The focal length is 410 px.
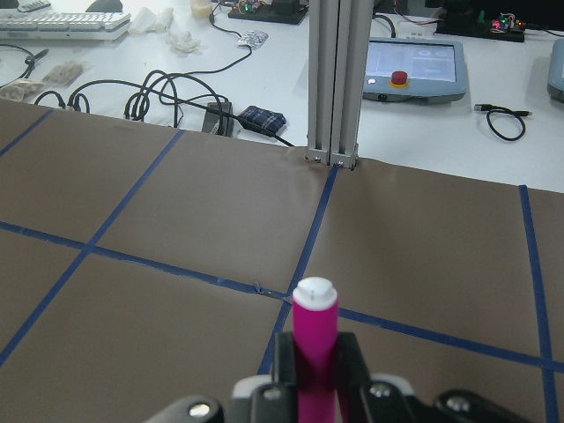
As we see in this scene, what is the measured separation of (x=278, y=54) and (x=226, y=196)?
1.646 feet

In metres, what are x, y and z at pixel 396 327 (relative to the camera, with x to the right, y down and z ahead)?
(0.110, 0.111, 0.397)

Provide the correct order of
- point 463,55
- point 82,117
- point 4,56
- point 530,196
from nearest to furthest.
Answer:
point 530,196 < point 82,117 < point 463,55 < point 4,56

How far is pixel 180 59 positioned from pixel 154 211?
20.67 inches

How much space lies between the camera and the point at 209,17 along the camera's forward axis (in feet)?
3.383

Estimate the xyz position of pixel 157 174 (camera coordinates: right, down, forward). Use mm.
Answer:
(-170, -53, 555)

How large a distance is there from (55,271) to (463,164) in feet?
1.955

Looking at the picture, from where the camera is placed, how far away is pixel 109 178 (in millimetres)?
554

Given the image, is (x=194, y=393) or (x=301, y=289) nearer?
(x=301, y=289)

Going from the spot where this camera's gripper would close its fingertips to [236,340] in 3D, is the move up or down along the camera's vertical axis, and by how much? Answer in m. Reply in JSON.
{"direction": "down", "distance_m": 0.067}

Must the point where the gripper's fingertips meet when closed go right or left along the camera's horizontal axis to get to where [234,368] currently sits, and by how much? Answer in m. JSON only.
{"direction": "left", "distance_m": 0.057}

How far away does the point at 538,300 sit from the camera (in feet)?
1.338

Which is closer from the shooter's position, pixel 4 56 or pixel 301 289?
pixel 301 289

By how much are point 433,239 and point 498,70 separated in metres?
0.545

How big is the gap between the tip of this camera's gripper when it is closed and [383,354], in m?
0.244

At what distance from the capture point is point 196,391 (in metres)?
0.369

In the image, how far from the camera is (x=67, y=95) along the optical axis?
830 millimetres

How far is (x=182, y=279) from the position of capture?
445mm

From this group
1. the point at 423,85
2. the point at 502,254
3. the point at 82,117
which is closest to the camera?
the point at 502,254

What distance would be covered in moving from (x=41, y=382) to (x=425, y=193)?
1.509 ft

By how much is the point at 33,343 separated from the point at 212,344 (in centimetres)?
18.0

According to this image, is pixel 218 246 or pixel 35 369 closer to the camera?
pixel 35 369

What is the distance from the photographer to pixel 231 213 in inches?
19.80

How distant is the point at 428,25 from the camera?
97.3 centimetres

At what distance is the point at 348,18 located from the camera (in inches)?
15.83

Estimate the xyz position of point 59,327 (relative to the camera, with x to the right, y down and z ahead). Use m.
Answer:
(-0.228, 0.117, 0.415)

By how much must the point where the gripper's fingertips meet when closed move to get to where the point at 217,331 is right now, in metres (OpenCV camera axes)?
(-0.077, 0.060, 0.244)
